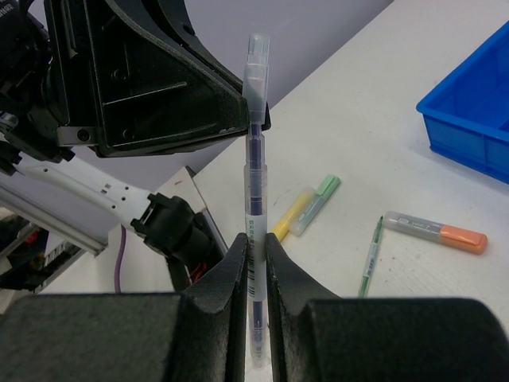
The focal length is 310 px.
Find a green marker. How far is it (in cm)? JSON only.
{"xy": [331, 182], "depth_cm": 50.6}
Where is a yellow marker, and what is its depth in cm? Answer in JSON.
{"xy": [285, 223], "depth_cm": 50.7}
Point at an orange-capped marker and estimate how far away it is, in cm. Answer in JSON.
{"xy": [472, 242], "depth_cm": 34.3}
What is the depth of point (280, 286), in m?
0.08
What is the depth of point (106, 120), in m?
0.15
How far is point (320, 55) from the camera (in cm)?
79.1
